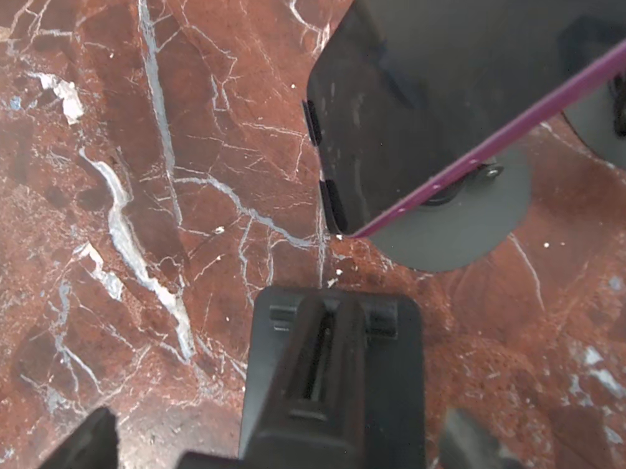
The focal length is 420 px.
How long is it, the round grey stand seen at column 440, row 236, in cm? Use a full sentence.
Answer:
The actual length of the round grey stand seen at column 440, row 236 is close to 7.0 cm.
